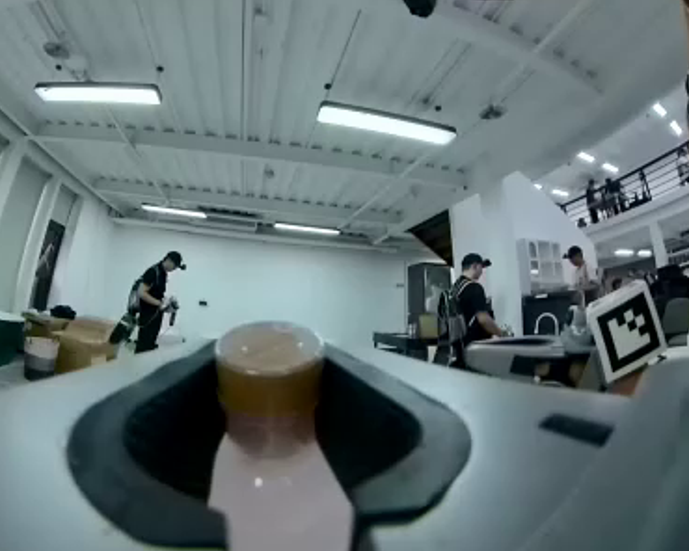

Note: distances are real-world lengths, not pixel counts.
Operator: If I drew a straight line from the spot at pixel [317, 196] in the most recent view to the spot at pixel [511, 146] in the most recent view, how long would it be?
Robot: My estimate is 2.65 metres.
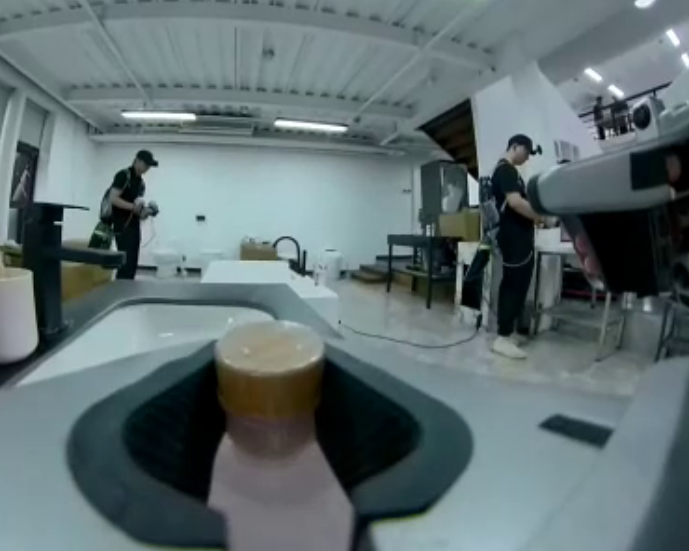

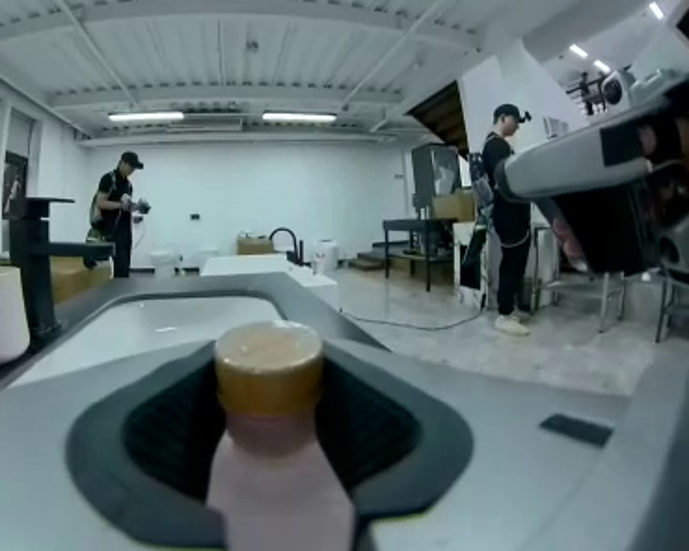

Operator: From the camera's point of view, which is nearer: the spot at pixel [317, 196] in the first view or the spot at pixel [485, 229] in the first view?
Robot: That would be the spot at pixel [485, 229] in the first view.
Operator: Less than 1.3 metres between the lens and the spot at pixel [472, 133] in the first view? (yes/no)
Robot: No
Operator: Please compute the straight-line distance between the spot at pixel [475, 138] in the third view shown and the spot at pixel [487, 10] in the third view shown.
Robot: About 1.45 metres.
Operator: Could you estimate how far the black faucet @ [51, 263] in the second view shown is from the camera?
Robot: Looks like 0.23 metres.
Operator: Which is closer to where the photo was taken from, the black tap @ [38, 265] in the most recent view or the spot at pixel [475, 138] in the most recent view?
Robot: The black tap @ [38, 265] in the most recent view, I think.
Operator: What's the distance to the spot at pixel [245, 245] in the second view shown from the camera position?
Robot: I'd estimate 4.17 metres.
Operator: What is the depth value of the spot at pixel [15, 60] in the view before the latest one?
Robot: I'd say 1.03 metres.
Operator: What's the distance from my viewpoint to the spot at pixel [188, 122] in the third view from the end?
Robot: Depth: 2.16 metres.
